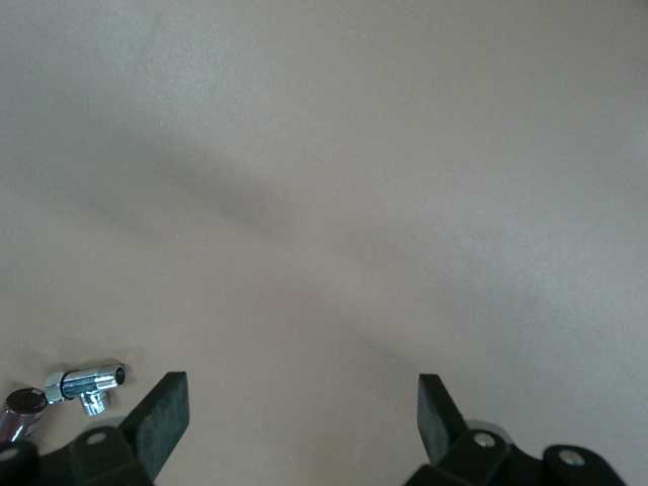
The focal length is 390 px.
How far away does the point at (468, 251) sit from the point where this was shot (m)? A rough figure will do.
0.31 m or so.
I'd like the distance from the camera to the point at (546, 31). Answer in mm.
I'd say 275 mm.
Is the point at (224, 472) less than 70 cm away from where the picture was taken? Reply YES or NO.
YES
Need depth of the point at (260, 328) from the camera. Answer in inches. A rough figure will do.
Depth: 13 in.
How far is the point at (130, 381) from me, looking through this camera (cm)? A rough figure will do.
Depth: 34 cm.
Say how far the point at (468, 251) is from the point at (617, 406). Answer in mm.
Looks like 198 mm.
